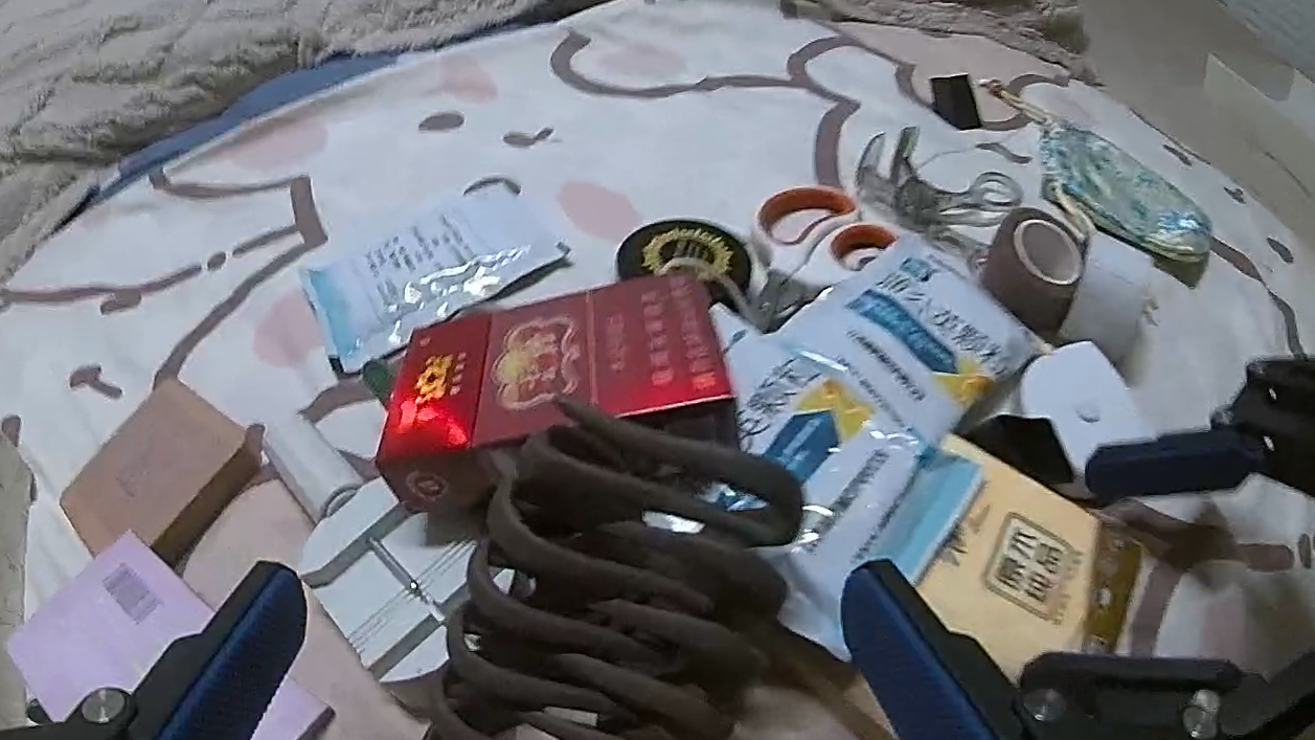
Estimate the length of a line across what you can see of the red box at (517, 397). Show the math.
Real size: about 8.7 cm
Opposite edges: (384, 431), (719, 348)
Size in the image = sqrt((719 - 384)^2 + (431 - 348)^2) = 345 px
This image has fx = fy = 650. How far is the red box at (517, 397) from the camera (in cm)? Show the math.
Depth = focal length * real size / size in the image = 650 * 8.7 / 345 = 16.4 cm
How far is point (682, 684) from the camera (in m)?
0.117
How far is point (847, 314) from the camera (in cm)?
19.6
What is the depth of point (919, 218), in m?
0.232
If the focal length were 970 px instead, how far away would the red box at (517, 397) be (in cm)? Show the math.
Depth = focal length * real size / size in the image = 970 * 8.7 / 345 = 24.5 cm
